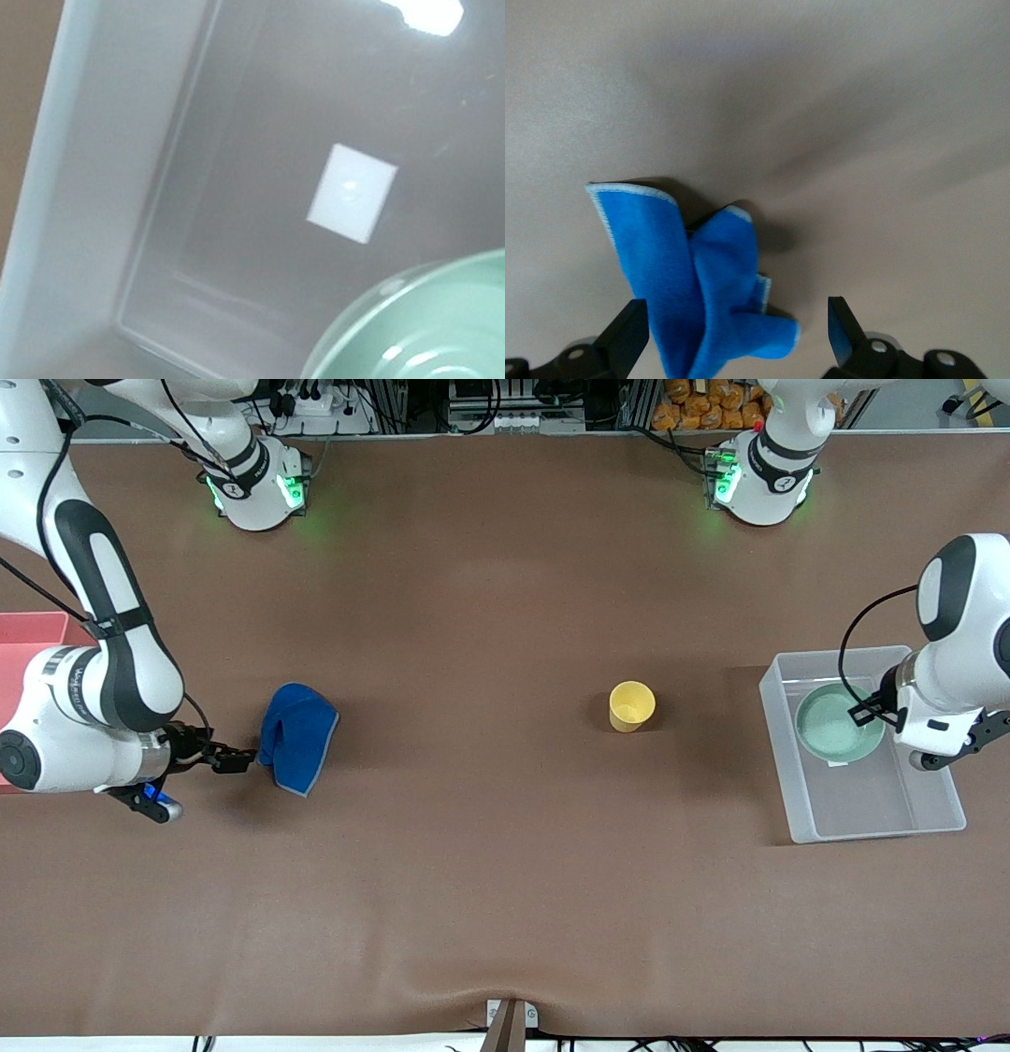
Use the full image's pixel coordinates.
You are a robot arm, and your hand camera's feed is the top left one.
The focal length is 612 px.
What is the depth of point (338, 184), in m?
0.332
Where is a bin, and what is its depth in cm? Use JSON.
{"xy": [115, 214], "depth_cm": 33.9}
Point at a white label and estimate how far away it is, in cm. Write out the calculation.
Position in the image: (353, 192)
Edges: (335, 232), (366, 154)
Span in the image = √((366 - 335)² + (232 - 154)²) = 84 px
Real span ≈ 4.6 cm
Distance = focal length × real span / span in the image = 612 × 4.6 / 84 = 33.5 cm
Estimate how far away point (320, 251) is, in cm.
34.4
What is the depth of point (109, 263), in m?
0.357
